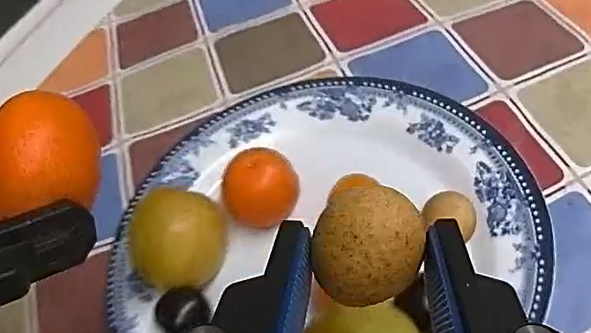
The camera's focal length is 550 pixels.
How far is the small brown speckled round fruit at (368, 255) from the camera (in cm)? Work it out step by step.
Real span ≈ 2.6 cm
Edge pixels: (368, 187), (368, 305)
Span in the image = 305 − 187 = 118 px
Distance = focal length × real span ÷ span in the image = 550 × 2.6 ÷ 118 = 12.1 cm
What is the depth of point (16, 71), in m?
0.41
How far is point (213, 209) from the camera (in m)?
0.24
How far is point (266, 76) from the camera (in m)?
0.36
